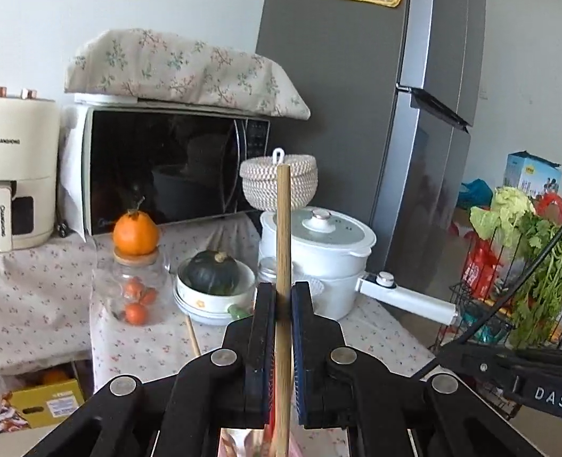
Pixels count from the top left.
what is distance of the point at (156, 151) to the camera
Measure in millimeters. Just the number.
607
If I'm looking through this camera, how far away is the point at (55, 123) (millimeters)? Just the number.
516
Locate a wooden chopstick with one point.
(284, 254)
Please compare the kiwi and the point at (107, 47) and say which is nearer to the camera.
Not in this picture.
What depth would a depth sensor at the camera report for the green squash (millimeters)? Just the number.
585
